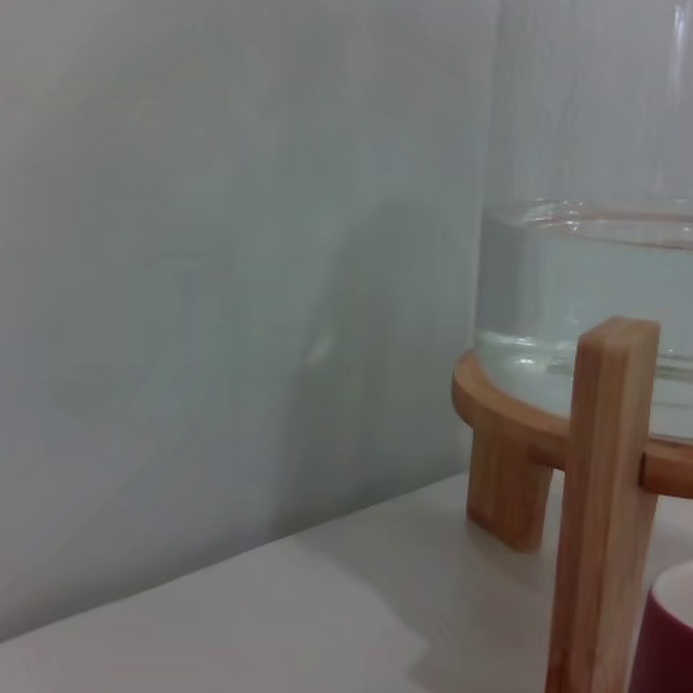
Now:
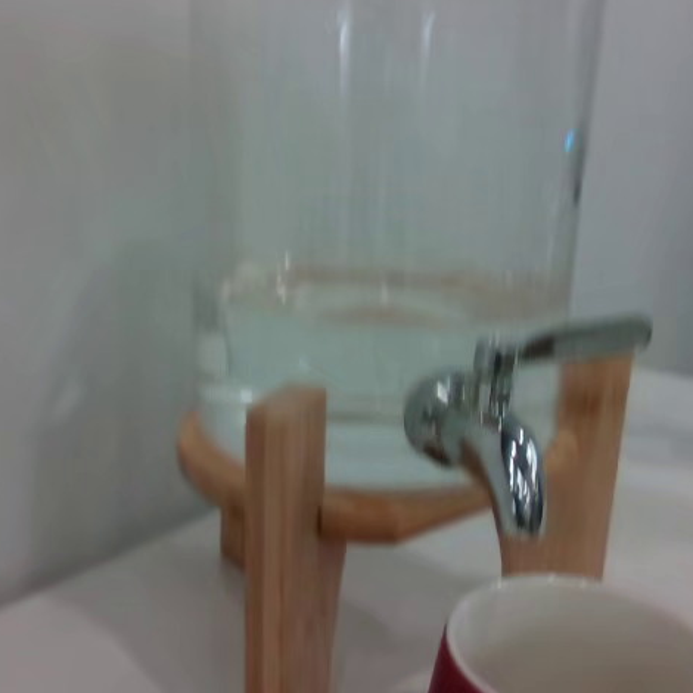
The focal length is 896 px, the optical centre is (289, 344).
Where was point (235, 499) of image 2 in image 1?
[538, 441]
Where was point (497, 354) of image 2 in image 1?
out of view
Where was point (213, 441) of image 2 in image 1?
[502, 383]
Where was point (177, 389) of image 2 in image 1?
[426, 344]
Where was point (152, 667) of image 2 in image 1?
[413, 621]
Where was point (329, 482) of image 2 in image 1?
[651, 430]
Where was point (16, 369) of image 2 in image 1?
[281, 307]
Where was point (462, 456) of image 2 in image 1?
out of view
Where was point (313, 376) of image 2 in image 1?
[640, 309]
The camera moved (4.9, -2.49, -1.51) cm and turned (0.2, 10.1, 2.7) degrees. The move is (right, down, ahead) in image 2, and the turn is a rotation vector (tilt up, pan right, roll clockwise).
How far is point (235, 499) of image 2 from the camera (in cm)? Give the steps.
Same point in image 1: (538, 441)
Lens distortion: small
Corrected for the turn = (538, 441) rotated by (-0.2, -10.1, -2.7) degrees = (378, 433)
Parallax in x = 378 - 235 = 143 px
Pixels from centre = 378 - 289 = 89 px
Depth = (focal length × move right - pixels from centre × move ahead) / parallax = (896 × 4.9 - 89 × (-1.51)) / 143 = (4390.4 - (-134.39)) / 143 = 4524.79 / 143 = 31.6 cm
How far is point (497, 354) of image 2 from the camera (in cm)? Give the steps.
Same point in image 1: out of view, so can't triangulate
Depth ≈ 27.9 cm
